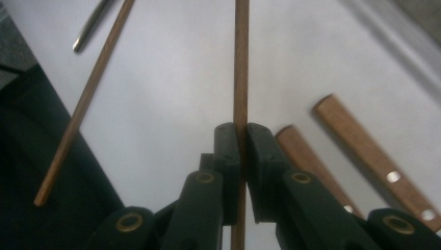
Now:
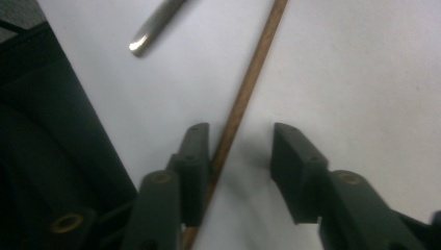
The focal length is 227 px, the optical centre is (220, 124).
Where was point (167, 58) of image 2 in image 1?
[94, 50]
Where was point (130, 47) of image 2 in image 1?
[72, 48]
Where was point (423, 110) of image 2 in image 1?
[253, 51]
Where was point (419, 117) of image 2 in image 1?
[252, 56]
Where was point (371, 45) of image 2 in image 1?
[214, 18]
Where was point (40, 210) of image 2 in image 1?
[30, 168]
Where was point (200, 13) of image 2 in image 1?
[110, 20]
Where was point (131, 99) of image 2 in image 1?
[75, 78]
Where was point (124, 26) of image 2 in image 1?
[67, 37]
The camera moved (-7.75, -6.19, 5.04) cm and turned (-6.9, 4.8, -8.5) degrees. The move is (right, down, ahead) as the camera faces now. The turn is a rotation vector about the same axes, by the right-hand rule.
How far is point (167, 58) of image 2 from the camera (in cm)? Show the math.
In image 1: (94, 50)
Lens distortion: small
With the camera's turn undone = (94, 50) rotated by (6.9, -4.8, 8.5) degrees = (76, -8)
Disparity in x = 76 - 167 = -91 px
Pixels from centre = 76 - 220 = -144 px
Depth = (focal length × move right - pixels from centre × move ahead) / disparity = (227 × (-7.75) - (-144) × 5.04) / (-91) = (-1759.25 - (-725.76)) / (-91) = -1033.49 / (-91) = 11.4 cm
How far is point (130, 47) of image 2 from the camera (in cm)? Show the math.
In image 1: (72, 48)
Lens distortion: small
With the camera's turn undone = (72, 48) rotated by (6.9, -4.8, 8.5) degrees = (50, -15)
Disparity in x = 50 - 130 = -80 px
Pixels from centre = 50 - 220 = -170 px
Depth = (focal length × move right - pixels from centre × move ahead) / disparity = (227 × (-7.75) - (-170) × 5.04) / (-80) = (-1759.25 - (-856.8)) / (-80) = -902.45 / (-80) = 11.3 cm
